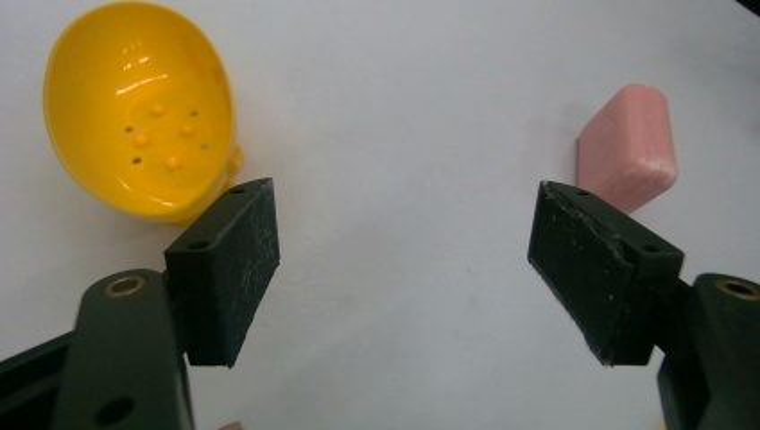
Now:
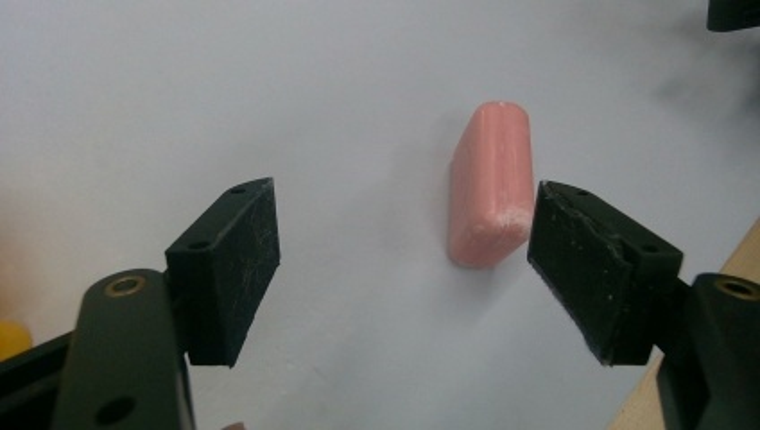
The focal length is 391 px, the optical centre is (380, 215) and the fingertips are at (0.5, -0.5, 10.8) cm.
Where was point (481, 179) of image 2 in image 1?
[631, 136]
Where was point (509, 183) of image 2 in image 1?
[656, 141]
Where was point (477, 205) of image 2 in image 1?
[628, 154]
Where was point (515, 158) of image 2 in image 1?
[659, 126]
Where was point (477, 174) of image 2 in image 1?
[626, 133]
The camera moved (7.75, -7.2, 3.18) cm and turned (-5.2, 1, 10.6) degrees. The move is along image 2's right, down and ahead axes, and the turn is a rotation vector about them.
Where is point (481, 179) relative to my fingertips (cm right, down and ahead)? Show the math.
Match in image 1: (631, 136)
Lens distortion: small
Without the rotation = (631, 136) rotated by (5.2, -1, -10.6) degrees = (606, 54)
Parallax in x = 606 − 481 = 125 px
Pixels from centre = 606 − 380 = 226 px
Depth = (focal length × move right − pixels from centre × move ahead) ÷ parallax = (391 × 7.75 − 226 × 3.18) ÷ 125 = (3030.25 − 718.68) ÷ 125 = 2311.57 ÷ 125 = 18.5 cm
Right of the camera = (x − centre x) × depth ÷ focal length = (481 − 380) × 18.5 ÷ 391 = 4.8 cm
Down from the camera = (y − centre y) × depth ÷ focal length = (179 − 215) × 18.5 ÷ 391 = -1.7 cm
From the fingertips = (right, down, depth) − fingertips = (4.8, -1.7, 18.5) − (0.5, -0.5, 10.8) = (4.3, -1.2, 7.7) cm
Between the fingers? no
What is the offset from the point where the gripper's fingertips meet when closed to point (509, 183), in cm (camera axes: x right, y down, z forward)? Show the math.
Match in image 1: (656, 141)
Lens distortion: small
Without the rotation = (656, 141) rotated by (5.2, -1, -10.6) degrees = (632, 55)
Parallax in y = 55 − 183 = -128 px
Pixels from centre = 55 − 215 = -160 px
Depth = (focal length × move down − pixels from centre × move ahead) ÷ parallax = (391 × (-7.2) − (-160) × 3.18) ÷ (-128) = (-2815.2 − (-508.8)) ÷ (-128) = -2306.4 ÷ (-128) = 18.0 cm
Right of the camera = (x − centre x) × depth ÷ focal length = (509 − 380) × 18.0 ÷ 391 = 5.9 cm
Down from the camera = (y − centre y) × depth ÷ focal length = (183 − 215) × 18.0 ÷ 391 = -1.5 cm
From the fingertips = (right, down, depth) − fingertips = (5.9, -1.5, 18.0) − (0.5, -0.5, 10.8) = (5.4, -1.0, 7.2) cm
Between the fingers? no
